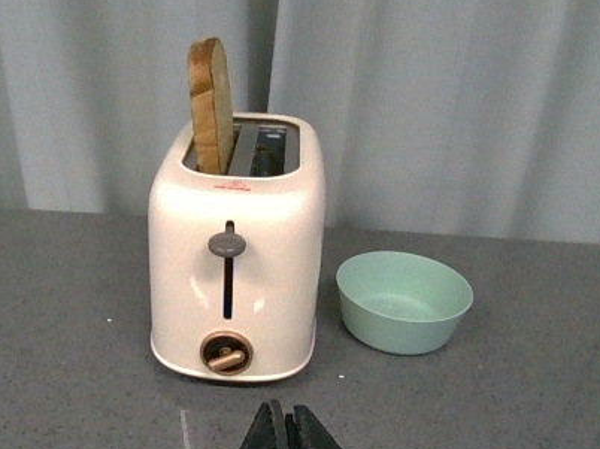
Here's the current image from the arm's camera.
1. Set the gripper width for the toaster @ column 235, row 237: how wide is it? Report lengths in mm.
121mm.
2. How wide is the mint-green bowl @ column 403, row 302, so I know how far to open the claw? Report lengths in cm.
11.4cm.
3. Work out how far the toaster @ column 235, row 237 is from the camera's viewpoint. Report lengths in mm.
380mm.
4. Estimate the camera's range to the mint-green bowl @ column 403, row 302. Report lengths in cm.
58.0cm.
